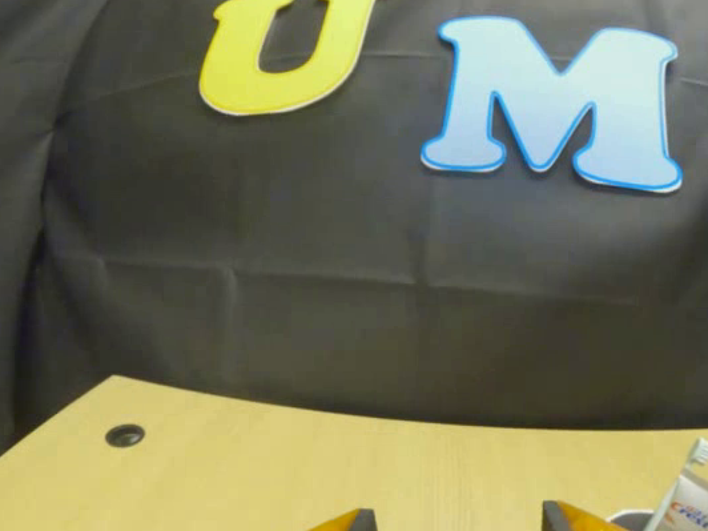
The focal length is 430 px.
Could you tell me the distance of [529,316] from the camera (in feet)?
2.016

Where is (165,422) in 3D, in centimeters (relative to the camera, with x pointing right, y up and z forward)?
(-28.6, -23.6, 53.0)

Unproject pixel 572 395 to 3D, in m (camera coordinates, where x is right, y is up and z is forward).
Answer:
(0.362, -0.246, 0.604)

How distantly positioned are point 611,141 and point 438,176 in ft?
0.936

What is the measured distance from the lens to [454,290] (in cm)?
64.3

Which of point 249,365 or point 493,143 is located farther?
point 249,365

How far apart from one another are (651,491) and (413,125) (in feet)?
2.312

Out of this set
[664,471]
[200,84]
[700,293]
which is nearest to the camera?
[664,471]

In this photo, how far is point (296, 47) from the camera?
26.20 inches

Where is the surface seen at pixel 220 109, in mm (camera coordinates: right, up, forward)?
(-256, 320, 695)

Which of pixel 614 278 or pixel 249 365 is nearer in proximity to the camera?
pixel 614 278

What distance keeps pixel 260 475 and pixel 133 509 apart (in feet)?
0.542

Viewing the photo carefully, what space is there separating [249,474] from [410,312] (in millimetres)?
371

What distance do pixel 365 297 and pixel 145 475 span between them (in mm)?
445

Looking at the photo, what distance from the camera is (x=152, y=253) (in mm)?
748

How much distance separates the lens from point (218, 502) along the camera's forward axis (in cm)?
37.4

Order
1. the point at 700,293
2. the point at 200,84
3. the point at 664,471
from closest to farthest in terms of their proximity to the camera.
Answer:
the point at 664,471
the point at 700,293
the point at 200,84

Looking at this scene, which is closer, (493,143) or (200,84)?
(493,143)

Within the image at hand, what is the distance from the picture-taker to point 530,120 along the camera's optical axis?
600mm

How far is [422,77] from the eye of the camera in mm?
637

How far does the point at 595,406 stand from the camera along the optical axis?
59.5 centimetres

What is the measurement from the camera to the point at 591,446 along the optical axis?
1.597ft

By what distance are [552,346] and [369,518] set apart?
0.578m
